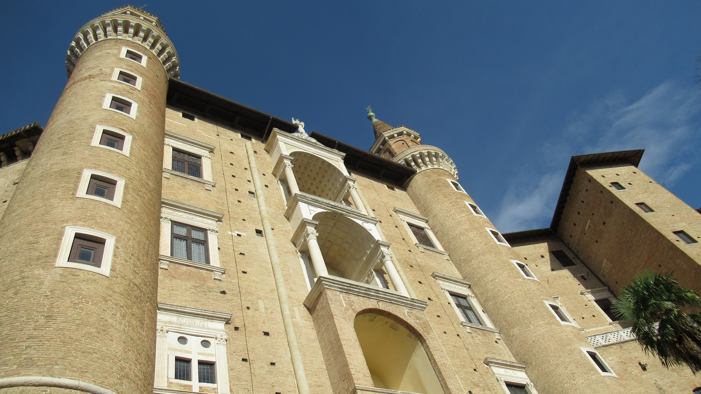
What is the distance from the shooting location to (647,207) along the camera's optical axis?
82.3 ft

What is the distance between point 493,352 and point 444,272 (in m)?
4.36

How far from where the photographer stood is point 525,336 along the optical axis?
18.5m

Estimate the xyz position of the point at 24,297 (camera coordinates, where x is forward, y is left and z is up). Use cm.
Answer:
(872, 559, -173)

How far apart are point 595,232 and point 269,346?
22.2m

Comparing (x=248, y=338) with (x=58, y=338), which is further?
(x=248, y=338)

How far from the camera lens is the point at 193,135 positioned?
20234 mm

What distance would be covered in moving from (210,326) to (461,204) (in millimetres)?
15973

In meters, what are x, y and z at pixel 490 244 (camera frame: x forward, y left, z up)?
(22.45, -6.19, -2.09)

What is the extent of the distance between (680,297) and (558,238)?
1696 cm

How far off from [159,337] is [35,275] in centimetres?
292

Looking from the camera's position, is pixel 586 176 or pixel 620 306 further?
pixel 586 176

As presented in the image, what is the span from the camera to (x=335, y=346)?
12602 mm

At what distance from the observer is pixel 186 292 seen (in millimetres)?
12633

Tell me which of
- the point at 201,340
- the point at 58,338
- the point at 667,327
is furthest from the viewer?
the point at 667,327

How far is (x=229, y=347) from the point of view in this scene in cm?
1171

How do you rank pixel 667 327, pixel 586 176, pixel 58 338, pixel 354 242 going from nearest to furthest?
pixel 58 338, pixel 667 327, pixel 354 242, pixel 586 176

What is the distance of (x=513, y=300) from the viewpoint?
1980 centimetres

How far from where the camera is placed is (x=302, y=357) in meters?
12.6

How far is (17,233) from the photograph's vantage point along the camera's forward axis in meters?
10.4

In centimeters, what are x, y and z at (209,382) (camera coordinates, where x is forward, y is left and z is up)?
(1073, 298, -392)

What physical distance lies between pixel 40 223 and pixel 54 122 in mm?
5711

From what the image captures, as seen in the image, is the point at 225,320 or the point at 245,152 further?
the point at 245,152
